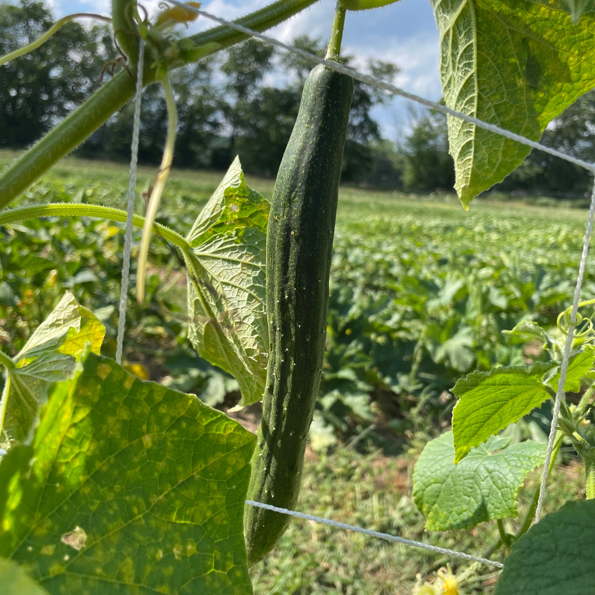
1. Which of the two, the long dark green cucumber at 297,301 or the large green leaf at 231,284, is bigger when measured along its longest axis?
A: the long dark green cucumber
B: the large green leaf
A
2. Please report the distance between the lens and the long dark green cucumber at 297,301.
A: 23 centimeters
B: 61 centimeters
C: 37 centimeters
C
